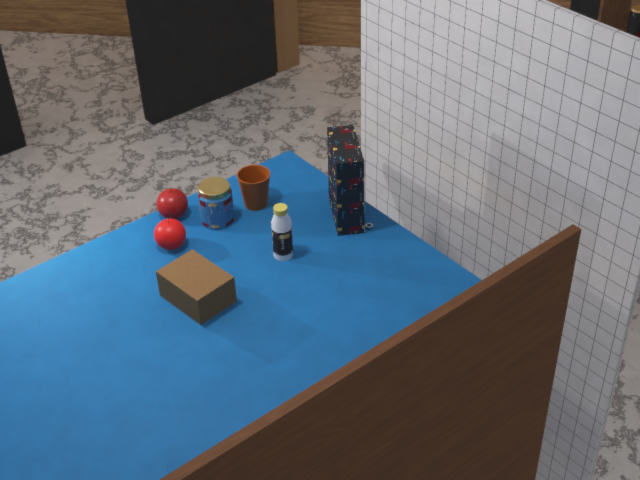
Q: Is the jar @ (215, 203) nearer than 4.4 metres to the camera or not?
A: yes
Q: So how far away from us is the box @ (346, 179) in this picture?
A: About 2.06 metres.
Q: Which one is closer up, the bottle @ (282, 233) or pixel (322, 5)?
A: The bottle @ (282, 233), by the look of it.
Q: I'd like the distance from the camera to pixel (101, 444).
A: 1.70 metres, roughly.
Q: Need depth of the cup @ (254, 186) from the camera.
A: About 2.19 metres.
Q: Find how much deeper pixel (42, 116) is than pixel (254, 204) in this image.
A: Close to 2.20 metres.
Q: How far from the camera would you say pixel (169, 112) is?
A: 4.36 metres from the camera.
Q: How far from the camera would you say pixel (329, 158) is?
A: I'd say 2.17 metres.
